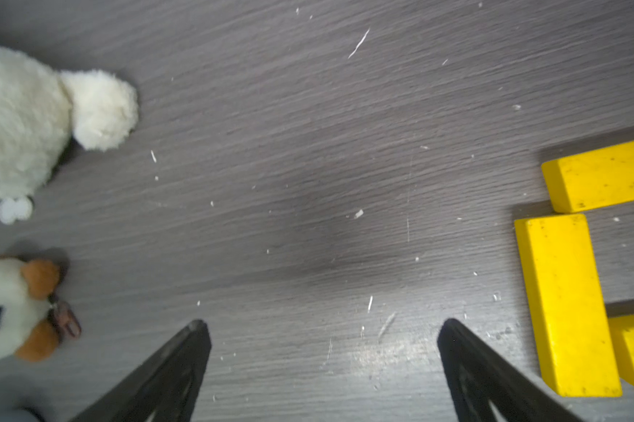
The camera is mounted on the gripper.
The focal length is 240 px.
Query: Move the end effector until it points at the bright yellow bar at (x=555, y=249) — how far in each direction, sideways and vertical in cm? Number only. Count right and up as positive.
Result: [+13.3, +0.3]
Query: How far must the end effector move forward until its tips are level with the bright yellow bar at (x=555, y=249) in cm? Number only.
Result: 4.6
Query: Estimate the vertical offset, in the end effector's frame, from the end-effector axis to the white plush toy at (x=32, y=106). (in cm) Number only. Count up as positive.
Result: +6.5
Query: Along the tool's pointing axis, how far past the tip is the white plush toy at (x=32, y=106) in cm? Number only.
Result: 11.9
Query: What lateral offset do the fingertips have to make up to be aligned with the white plush toy at (x=32, y=106) in cm? Number only. Count right as positive.
Result: -20.4
